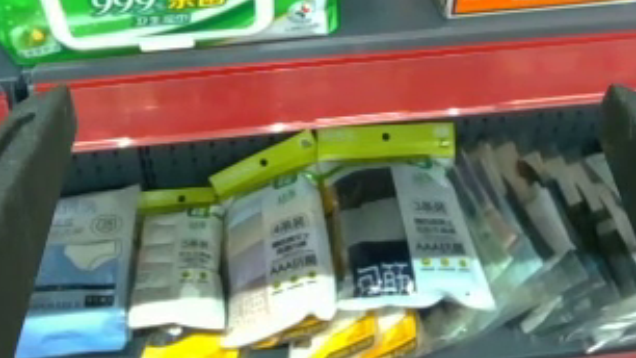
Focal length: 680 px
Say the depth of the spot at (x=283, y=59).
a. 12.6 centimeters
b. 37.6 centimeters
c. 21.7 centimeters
b
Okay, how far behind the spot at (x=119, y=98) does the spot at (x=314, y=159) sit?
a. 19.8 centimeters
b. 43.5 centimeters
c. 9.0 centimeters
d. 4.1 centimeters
b
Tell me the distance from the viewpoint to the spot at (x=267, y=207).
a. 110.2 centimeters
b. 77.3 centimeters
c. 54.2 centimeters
b
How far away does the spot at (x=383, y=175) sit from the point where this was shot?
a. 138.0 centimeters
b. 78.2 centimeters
b
